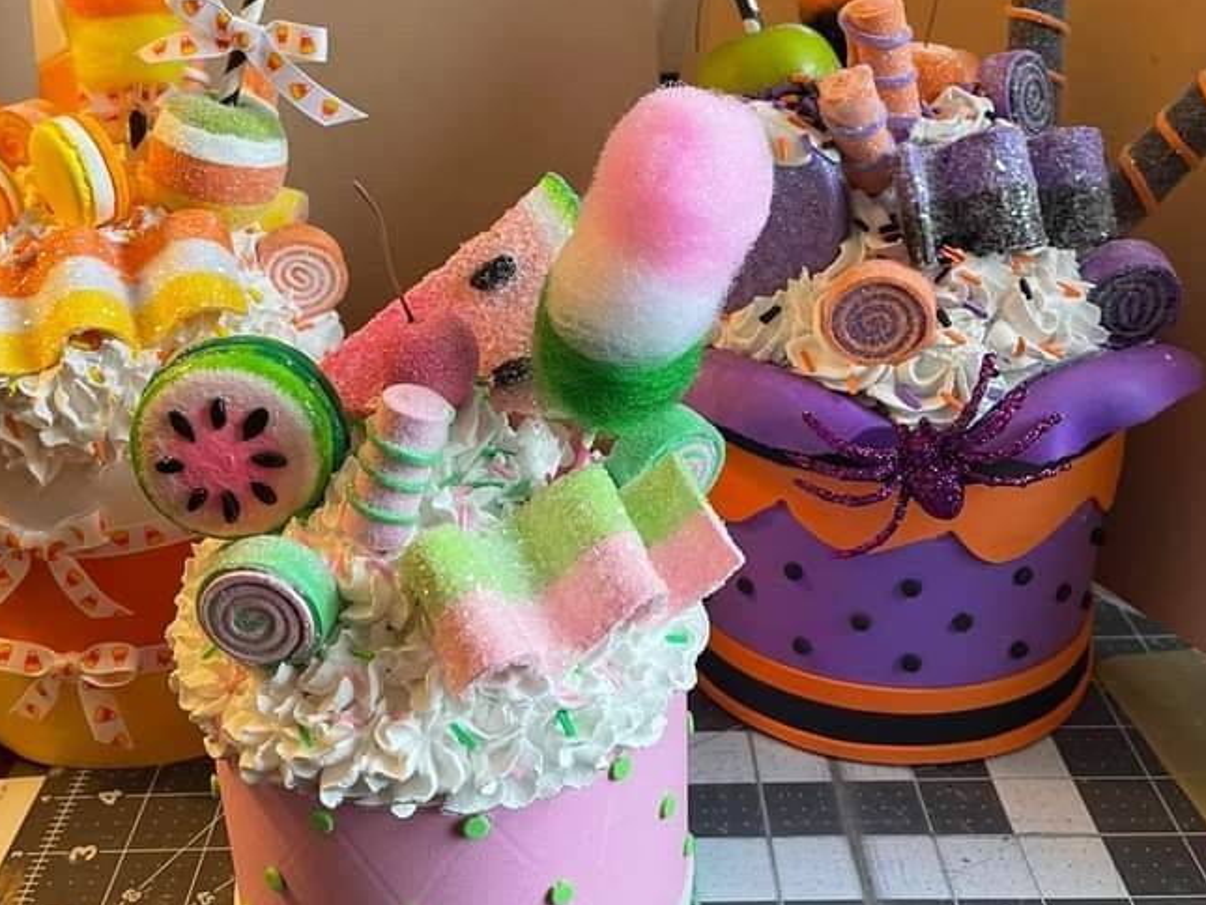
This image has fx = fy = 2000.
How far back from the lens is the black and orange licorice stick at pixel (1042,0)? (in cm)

roughly 66.7 cm

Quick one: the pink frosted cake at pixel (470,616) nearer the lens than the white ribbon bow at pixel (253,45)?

yes

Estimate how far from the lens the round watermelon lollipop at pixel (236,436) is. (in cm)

roughly 51.8 cm

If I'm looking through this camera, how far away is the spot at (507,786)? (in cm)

roughly 53.4 cm

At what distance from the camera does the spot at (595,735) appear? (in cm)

roughly 53.7 cm

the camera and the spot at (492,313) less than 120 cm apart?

yes

